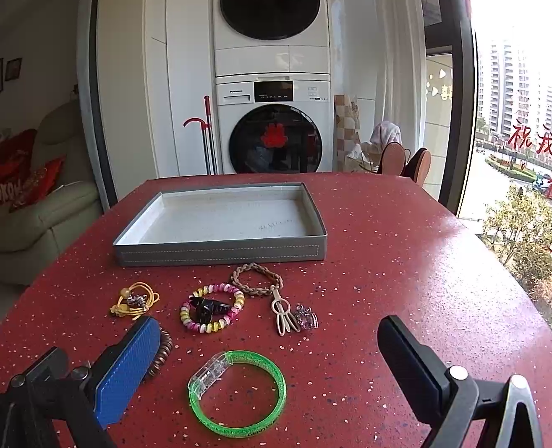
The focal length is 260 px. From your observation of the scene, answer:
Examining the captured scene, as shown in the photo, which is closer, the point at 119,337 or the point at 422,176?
the point at 119,337

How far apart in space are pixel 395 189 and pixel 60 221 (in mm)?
1256

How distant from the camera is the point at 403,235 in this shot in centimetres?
37.8

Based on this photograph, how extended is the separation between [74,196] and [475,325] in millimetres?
1391

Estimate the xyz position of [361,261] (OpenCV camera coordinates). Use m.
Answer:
(0.113, 0.048, 0.324)

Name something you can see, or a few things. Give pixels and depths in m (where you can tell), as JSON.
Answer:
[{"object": "large window", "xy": [548, 126]}, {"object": "yellow hair tie", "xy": [135, 298]}, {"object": "green bangle", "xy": [238, 392]}, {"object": "empty grey tray", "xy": [220, 250], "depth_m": 0.311}, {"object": "pink-yellow bead bracelet", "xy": [212, 308]}]

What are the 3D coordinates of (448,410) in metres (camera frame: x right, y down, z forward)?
(0.049, 0.050, 0.045)

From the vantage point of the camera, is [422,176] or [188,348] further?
[422,176]

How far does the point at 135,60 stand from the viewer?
32.87 inches

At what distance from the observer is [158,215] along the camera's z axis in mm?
464

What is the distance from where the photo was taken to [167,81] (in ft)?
3.792

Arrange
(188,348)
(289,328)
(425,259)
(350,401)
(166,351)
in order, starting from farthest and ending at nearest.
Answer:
1. (425,259)
2. (289,328)
3. (188,348)
4. (166,351)
5. (350,401)

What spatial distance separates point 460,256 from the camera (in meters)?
0.321

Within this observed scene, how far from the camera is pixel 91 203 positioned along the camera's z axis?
107.6 cm

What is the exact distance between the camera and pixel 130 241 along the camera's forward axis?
0.354 m

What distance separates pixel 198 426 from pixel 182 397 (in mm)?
30

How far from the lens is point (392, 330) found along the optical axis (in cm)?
8.8

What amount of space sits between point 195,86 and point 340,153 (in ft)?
2.896
